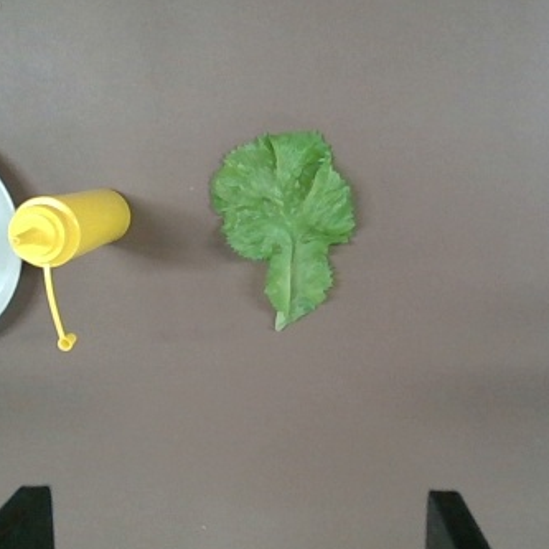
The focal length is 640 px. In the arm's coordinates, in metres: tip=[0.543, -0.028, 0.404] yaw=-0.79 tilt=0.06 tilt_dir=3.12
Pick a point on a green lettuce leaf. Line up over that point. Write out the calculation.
Green lettuce leaf: at (281, 200)
Where the gripper would land: (289, 272)
Error right in the picture ≈ -0.007 m
Error up in the picture ≈ 0.061 m
Picture right, in the arm's axes = (cos(yaw), sin(yaw)) = (cos(-0.79), sin(-0.79)) = (0.704, -0.710)
Picture up, in the arm's axes = (-sin(yaw), cos(yaw)) = (0.710, 0.704)
Move = error right × picture right + error up × picture up = -0.007 × (0.704, -0.710) + 0.061 × (0.710, 0.704) = (0.038, 0.048) m
New position = tip + move = (0.543, -0.028) + (0.038, 0.048) = (0.581, 0.020) m
Length of the move = √(0.038² + 0.048²) = 0.061 m
Lined up already (within 0.02 m)? 0.061 ≥ 0.02, so no
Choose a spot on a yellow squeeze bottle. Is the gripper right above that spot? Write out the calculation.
Yellow squeeze bottle: at (55, 229)
Where the gripper would land: (289, 272)
Error right in the picture ≈ -0.149 m
Error up in the picture ≈ 0.050 m
Picture right, in the arm's axes = (cos(yaw), sin(yaw)) = (cos(-0.79), sin(-0.79)) = (0.704, -0.710)
Picture up, in the arm's axes = (-sin(yaw), cos(yaw)) = (0.710, 0.704)
Move = error right × picture right + error up × picture up = -0.149 × (0.704, -0.710) + 0.050 × (0.710, 0.704) = (-0.069, 0.141) m
New position = tip + move = (0.543, -0.028) + (-0.069, 0.141) = (0.474, 0.113) m
Length of the move = √((-0.069)² + 0.141²) = 0.157 m
Lined up (within 0.02 m)? 0.157 ≥ 0.02, so no
